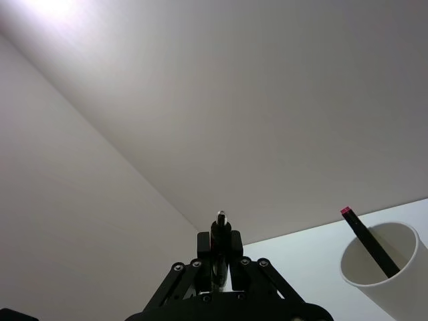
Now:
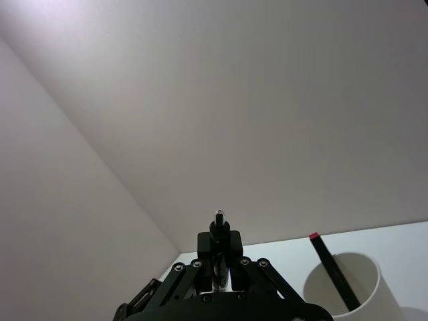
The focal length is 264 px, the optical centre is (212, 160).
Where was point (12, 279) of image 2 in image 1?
[54, 278]
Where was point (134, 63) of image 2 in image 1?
[149, 66]
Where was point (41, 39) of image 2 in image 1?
[63, 53]
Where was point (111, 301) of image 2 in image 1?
[145, 297]
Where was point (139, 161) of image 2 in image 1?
[161, 161]
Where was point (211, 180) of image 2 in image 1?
[233, 174]
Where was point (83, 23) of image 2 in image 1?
[100, 34]
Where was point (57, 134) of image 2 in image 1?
[84, 141]
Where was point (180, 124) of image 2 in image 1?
[198, 121]
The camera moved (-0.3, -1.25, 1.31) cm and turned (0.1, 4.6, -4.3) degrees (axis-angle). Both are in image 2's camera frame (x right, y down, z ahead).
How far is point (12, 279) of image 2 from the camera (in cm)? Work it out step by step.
Same point in image 1: (54, 278)
Lens distortion: small
Without the rotation = (54, 278) rotated by (-0.1, -4.6, 4.3) degrees = (14, 271)
Disparity in y = 271 - 279 = -8 px, too small to triangulate
Depth by eye ≈ 69.3 cm
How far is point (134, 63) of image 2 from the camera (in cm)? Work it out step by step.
Same point in image 1: (149, 66)
Lens distortion: small
Without the rotation = (149, 66) rotated by (-0.1, -4.6, 4.3) degrees = (134, 59)
Disparity in y = 59 - 63 = -4 px, too small to triangulate
Depth by eye ≈ 60.6 cm
